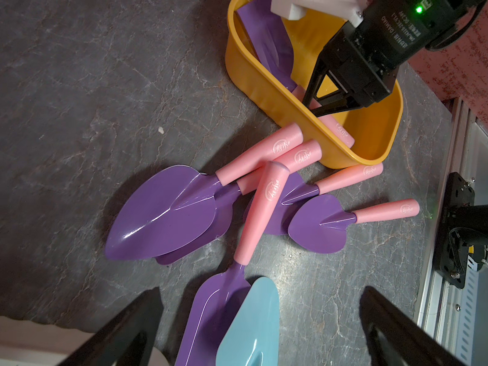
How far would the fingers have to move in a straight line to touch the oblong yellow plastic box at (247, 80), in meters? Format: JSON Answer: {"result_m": 0.217}
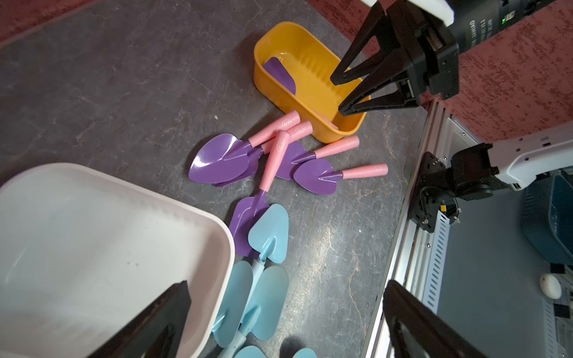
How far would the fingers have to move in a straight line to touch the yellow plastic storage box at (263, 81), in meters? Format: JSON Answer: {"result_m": 0.364}
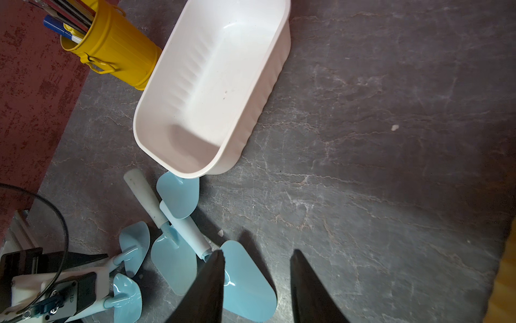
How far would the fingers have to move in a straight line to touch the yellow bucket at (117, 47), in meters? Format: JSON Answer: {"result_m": 0.357}
